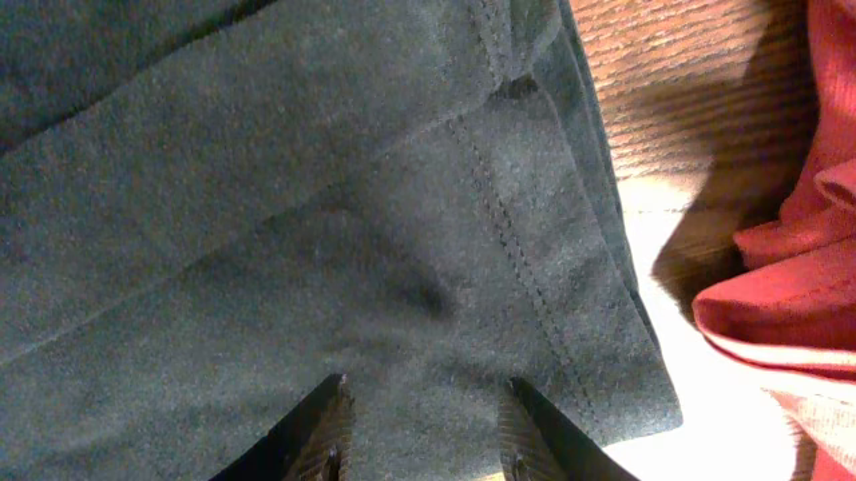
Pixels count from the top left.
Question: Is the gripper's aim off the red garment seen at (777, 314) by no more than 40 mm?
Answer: no

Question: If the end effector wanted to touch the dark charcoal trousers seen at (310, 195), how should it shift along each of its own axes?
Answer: 3.1 cm left, 3.2 cm up and 4.2 cm forward

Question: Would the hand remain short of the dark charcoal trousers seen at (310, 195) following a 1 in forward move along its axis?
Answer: yes

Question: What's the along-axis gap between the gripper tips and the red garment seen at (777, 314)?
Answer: 1.4 cm

